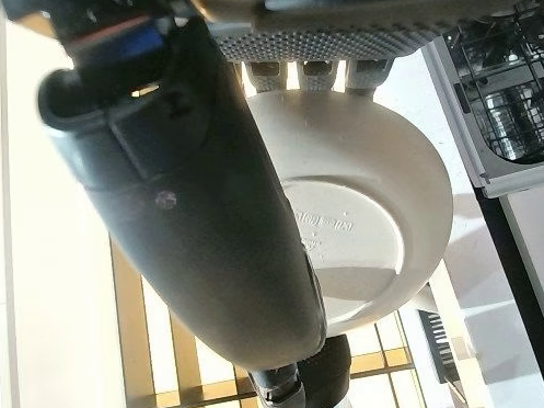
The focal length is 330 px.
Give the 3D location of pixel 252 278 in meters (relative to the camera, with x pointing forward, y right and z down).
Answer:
(0.072, -0.004, 0.016)

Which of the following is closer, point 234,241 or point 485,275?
point 234,241

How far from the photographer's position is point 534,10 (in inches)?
15.14

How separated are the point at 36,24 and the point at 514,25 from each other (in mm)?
512

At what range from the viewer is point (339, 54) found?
73mm

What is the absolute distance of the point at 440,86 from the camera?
13.03 inches

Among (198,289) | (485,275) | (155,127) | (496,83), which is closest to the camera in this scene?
(155,127)

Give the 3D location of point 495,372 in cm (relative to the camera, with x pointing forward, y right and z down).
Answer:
(23.5, 16.1, 12.1)

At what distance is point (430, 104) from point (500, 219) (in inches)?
4.91

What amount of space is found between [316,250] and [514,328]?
0.691 feet

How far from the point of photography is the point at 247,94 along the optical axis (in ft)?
0.410

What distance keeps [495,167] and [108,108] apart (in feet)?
1.130

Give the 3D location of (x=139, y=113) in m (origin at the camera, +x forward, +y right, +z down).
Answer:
(0.049, -0.019, -0.013)

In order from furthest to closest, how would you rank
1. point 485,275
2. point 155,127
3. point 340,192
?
1. point 485,275
2. point 340,192
3. point 155,127

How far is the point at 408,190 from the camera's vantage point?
12.0 centimetres

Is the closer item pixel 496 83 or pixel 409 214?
pixel 409 214

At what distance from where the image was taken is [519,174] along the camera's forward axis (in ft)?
0.971

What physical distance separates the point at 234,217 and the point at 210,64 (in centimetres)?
2.7

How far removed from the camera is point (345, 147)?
116 mm

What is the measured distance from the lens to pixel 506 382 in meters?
0.233

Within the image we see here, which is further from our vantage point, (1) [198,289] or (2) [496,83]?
(2) [496,83]

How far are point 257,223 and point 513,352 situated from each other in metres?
0.272

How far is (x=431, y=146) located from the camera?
0.415ft
